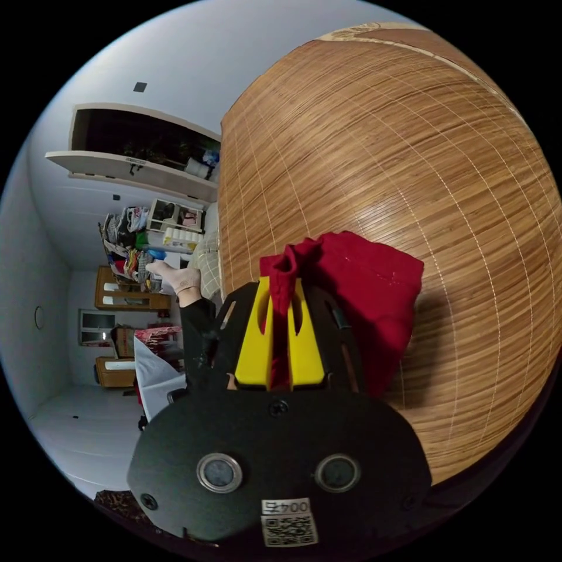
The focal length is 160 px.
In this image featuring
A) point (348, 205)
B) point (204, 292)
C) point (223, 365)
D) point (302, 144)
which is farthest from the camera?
point (204, 292)

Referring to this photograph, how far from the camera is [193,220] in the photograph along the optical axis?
6.928 feet

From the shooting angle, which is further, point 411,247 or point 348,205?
point 348,205

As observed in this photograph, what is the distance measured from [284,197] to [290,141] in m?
0.15

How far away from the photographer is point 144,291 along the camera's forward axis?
10.639 ft

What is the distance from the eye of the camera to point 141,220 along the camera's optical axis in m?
1.64

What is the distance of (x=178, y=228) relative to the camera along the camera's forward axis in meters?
1.99

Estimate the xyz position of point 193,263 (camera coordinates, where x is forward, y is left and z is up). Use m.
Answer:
(0.699, 0.417, 0.103)

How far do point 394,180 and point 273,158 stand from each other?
273 mm

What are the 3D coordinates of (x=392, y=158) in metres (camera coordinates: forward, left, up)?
(0.149, -0.147, 0.169)

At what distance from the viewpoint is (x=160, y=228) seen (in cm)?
184.0

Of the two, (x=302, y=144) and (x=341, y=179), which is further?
(x=302, y=144)

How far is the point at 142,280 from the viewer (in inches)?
75.45

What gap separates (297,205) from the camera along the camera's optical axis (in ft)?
0.84

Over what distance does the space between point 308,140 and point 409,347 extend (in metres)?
0.37

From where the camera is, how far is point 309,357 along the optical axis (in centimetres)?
6.8

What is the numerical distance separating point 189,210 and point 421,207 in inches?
105.79

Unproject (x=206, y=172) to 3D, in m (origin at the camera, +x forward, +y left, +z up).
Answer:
(2.384, 1.389, 2.050)

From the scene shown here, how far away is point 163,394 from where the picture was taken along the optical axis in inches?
27.58

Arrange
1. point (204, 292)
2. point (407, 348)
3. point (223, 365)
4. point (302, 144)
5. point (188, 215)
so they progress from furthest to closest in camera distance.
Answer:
point (188, 215) → point (204, 292) → point (302, 144) → point (407, 348) → point (223, 365)

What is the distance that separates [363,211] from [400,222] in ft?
0.17

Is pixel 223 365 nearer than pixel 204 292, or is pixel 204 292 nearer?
pixel 223 365

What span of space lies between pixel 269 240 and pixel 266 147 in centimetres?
27.1
